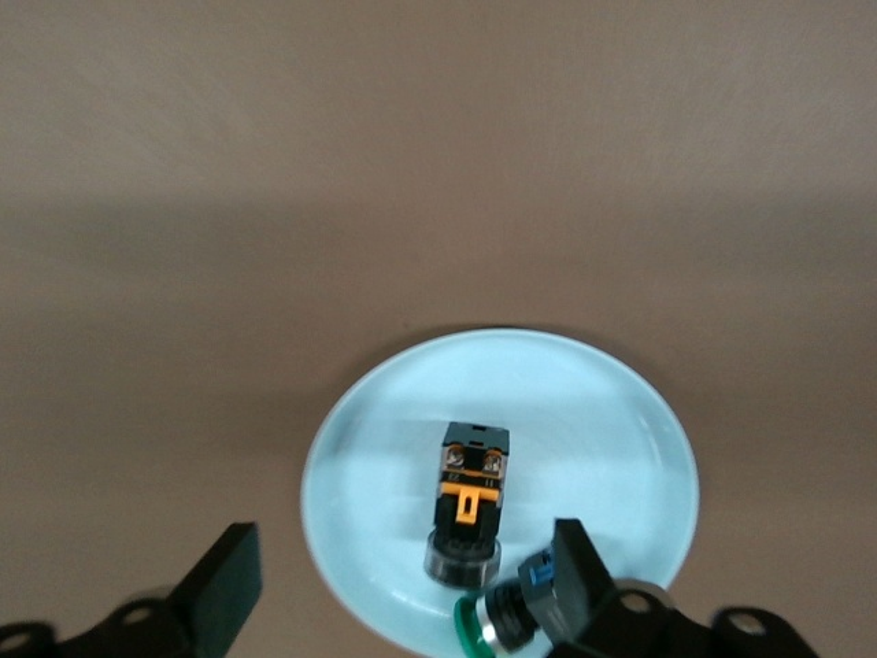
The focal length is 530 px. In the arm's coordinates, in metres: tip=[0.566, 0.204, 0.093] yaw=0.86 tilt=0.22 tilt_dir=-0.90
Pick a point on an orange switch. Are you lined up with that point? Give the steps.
Orange switch: at (473, 501)
Where the gripper would land: (429, 401)
Gap right in the picture ≈ 0.021 m
Gap up in the picture ≈ -0.028 m
Picture right, in the arm's axes = (cos(yaw), sin(yaw)) = (cos(0.86), sin(0.86)) = (0.652, 0.758)
Picture up, in the arm's axes = (-sin(yaw), cos(yaw)) = (-0.758, 0.652)
Move = gap right × picture right + gap up × picture up = 0.021 × (0.652, 0.758) + (-0.028) × (-0.758, 0.652) = (0.035, -0.002) m
Goal = tip + move = (0.566, 0.204) + (0.035, -0.002) = (0.601, 0.202) m
Length of the move = √(0.035² + (-0.002)²) = 0.035 m
Lined up (within 0.02 m)? 0.035 ≥ 0.02, so no
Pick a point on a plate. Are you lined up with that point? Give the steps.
Plate: at (372, 454)
Where the gripper would land: (429, 401)
Gap right in the picture ≈ -0.031 m
Gap up in the picture ≈ -0.029 m
Picture right, in the arm's axes = (cos(yaw), sin(yaw)) = (cos(0.86), sin(0.86)) = (0.652, 0.758)
Picture up, in the arm's axes = (-sin(yaw), cos(yaw)) = (-0.758, 0.652)
Move = gap right × picture right + gap up × picture up = -0.031 × (0.652, 0.758) + (-0.029) × (-0.758, 0.652) = (0.002, -0.042) m
Goal = tip + move = (0.566, 0.204) + (0.002, -0.042) = (0.568, 0.162) m
Length of the move = √(0.002² + (-0.042)²) = 0.042 m
Lined up (within 0.02 m)? 0.042 ≥ 0.02, so no
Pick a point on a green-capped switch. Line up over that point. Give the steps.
Green-capped switch: at (507, 621)
Where the gripper would land: (429, 401)
Gap right in the picture ≈ 0.037 m
Gap up in the picture ≈ -0.108 m
Picture right, in the arm's axes = (cos(yaw), sin(yaw)) = (cos(0.86), sin(0.86)) = (0.652, 0.758)
Picture up, in the arm's axes = (-sin(yaw), cos(yaw)) = (-0.758, 0.652)
Move = gap right × picture right + gap up × picture up = 0.037 × (0.652, 0.758) + (-0.108) × (-0.758, 0.652) = (0.106, -0.042) m
Goal = tip + move = (0.566, 0.204) + (0.106, -0.042) = (0.672, 0.162) m
Length of the move = √(0.106² + (-0.042)²) = 0.114 m
Lined up to begin with (within 0.02 m)? 0.114 ≥ 0.02, so no
